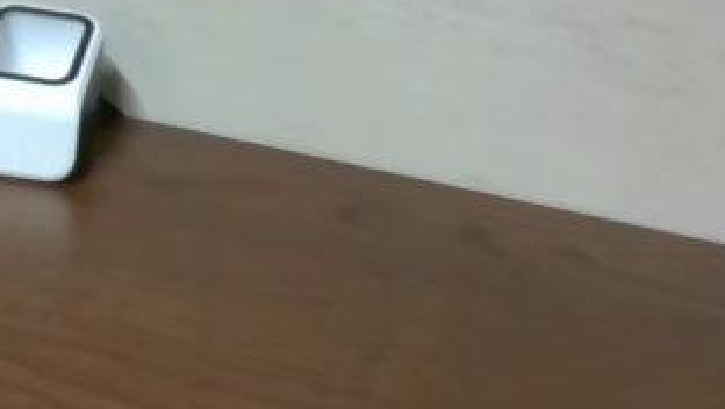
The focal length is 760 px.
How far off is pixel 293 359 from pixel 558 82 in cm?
31.5

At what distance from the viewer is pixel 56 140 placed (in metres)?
0.466

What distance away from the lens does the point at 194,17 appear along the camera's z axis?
0.575 m

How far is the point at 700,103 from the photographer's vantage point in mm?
589

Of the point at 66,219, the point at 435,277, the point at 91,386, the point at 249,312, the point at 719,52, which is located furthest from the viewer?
the point at 719,52

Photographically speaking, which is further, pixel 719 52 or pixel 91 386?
pixel 719 52

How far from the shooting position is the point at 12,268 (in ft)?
1.301

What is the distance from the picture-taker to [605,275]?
1.804 feet

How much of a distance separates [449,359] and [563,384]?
62mm

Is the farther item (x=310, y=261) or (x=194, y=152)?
(x=194, y=152)

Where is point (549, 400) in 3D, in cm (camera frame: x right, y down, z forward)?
(9.6, 10.3, 40.8)

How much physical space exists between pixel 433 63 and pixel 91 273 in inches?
11.97

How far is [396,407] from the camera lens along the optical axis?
373mm

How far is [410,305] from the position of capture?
45.8 cm

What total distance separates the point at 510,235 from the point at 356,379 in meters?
0.227

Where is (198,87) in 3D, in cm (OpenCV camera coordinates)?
(-13.2, -9.4, 59.9)

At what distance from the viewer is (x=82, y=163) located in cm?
52.1

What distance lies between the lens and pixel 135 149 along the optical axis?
55.9cm

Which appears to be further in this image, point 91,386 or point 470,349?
point 470,349

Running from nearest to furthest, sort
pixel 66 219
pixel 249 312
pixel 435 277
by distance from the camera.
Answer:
pixel 249 312, pixel 66 219, pixel 435 277

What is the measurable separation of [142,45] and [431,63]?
22.5cm

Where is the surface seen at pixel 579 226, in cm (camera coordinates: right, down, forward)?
(16.4, 1.8, 61.2)

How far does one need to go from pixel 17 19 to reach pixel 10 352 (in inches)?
10.84
